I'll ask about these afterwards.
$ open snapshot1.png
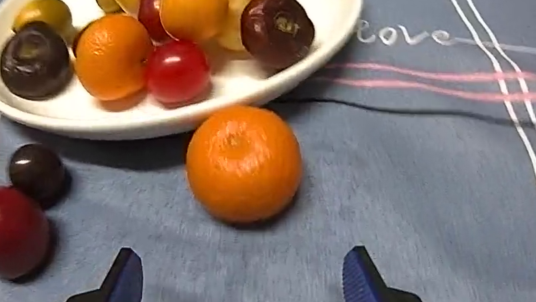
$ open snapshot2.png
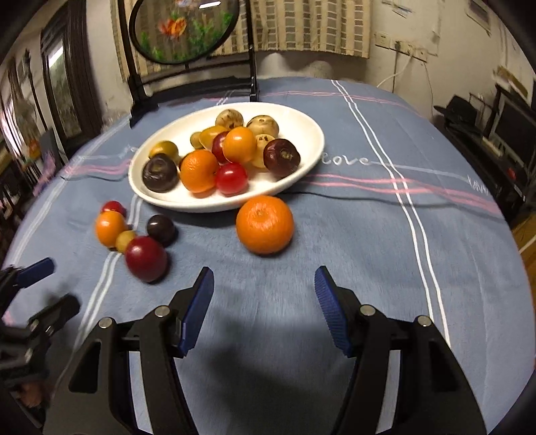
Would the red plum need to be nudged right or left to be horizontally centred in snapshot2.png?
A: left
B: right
B
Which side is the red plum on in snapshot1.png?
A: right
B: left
B
